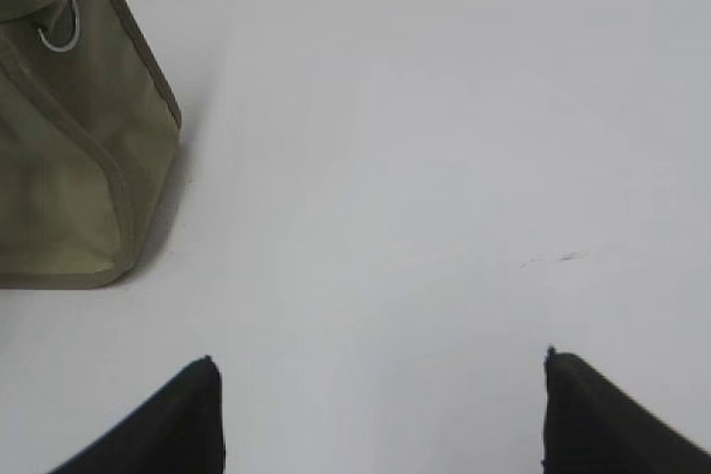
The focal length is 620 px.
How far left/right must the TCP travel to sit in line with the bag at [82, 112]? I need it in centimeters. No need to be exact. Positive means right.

-16

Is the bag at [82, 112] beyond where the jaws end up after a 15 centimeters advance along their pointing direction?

Yes.

